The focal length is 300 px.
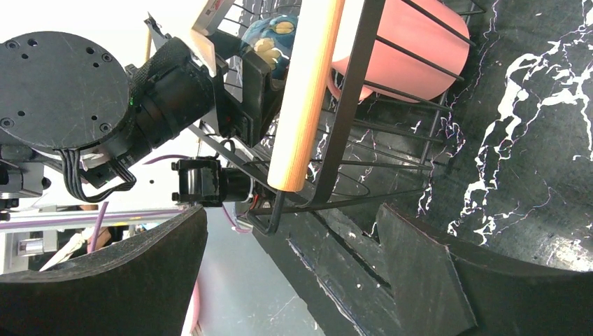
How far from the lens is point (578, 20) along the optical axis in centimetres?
20.8

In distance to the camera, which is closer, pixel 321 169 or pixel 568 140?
pixel 321 169

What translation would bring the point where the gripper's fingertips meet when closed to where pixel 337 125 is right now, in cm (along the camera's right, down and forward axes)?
(2.6, -4.6, 3.1)

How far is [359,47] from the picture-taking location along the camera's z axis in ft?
0.552

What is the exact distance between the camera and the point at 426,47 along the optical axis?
21.7 centimetres

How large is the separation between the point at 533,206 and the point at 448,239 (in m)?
0.180

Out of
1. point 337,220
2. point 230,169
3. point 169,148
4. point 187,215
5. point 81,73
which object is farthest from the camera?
point 169,148

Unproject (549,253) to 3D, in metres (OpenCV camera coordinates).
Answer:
(0.182, 0.060, 0.216)

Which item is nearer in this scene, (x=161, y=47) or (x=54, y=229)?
(x=161, y=47)

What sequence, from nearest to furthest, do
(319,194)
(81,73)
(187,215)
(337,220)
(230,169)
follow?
(187,215)
(81,73)
(319,194)
(337,220)
(230,169)

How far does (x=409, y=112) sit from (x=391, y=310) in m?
0.212

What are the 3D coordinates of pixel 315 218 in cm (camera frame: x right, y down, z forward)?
(2.7, 6.7, 43.5)

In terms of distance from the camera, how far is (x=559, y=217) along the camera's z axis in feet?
0.697

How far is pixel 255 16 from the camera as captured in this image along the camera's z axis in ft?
1.934

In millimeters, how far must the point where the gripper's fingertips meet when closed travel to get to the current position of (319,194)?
47

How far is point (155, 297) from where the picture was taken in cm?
9.2

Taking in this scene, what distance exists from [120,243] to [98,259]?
1.5 cm

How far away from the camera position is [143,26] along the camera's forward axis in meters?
0.626

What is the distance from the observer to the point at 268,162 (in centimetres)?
52.4

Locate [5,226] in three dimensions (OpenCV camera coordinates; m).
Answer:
(-0.662, 0.126, 0.682)

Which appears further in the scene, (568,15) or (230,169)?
(230,169)

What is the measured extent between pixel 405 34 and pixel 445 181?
14.2cm

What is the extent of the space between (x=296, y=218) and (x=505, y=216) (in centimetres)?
28.6

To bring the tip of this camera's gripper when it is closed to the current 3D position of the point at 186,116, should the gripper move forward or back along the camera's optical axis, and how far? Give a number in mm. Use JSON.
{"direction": "forward", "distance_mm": 88}

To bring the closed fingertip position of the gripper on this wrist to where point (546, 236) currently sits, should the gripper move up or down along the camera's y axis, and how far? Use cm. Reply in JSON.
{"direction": "down", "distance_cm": 2.9}

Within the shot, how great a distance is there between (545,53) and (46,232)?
3.488ft

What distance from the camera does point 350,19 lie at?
0.668 feet
